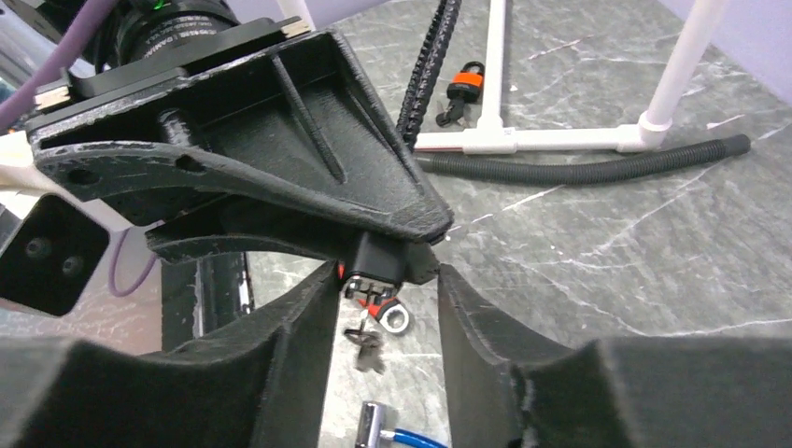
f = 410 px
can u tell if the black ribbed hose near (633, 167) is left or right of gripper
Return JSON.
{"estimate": "right"}
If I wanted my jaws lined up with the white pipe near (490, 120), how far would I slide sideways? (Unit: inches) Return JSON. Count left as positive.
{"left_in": -4.7}
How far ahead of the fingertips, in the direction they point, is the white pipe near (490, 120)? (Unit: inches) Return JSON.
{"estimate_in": 14.4}
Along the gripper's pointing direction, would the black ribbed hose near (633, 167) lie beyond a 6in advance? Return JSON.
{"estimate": true}
